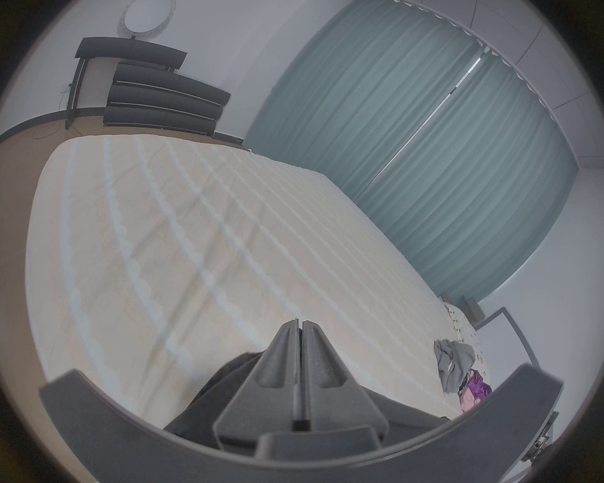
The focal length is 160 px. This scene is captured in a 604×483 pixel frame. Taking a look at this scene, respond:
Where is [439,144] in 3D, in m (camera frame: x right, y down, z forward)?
(1.172, -0.830, 0.994)

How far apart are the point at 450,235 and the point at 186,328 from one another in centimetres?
177.9

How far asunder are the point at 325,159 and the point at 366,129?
0.477 meters

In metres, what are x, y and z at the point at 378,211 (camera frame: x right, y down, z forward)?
(0.714, -0.279, 1.404)

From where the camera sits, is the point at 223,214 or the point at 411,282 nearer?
the point at 223,214

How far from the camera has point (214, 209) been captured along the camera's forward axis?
0.271 m

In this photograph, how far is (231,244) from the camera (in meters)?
0.246

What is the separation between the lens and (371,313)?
34.8 cm

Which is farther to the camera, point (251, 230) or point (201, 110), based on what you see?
point (201, 110)

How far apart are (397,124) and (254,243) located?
1.607 m

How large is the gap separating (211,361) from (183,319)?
51mm

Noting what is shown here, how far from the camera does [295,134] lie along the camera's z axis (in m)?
1.538

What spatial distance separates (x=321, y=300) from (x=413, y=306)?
51.7 centimetres

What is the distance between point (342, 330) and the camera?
26.3cm

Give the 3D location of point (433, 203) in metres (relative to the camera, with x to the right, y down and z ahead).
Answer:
(1.157, -0.332, 1.160)

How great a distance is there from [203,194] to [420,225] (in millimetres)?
1599

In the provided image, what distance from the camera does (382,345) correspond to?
0.292 m

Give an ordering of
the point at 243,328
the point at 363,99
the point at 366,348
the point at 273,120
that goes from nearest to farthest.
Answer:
the point at 243,328, the point at 366,348, the point at 363,99, the point at 273,120

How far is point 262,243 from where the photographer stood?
292 millimetres

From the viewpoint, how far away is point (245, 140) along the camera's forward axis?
1.846 meters

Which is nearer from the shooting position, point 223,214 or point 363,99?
point 223,214

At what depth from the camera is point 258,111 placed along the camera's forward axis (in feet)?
5.402

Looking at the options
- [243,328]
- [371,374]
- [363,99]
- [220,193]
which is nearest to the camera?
[243,328]
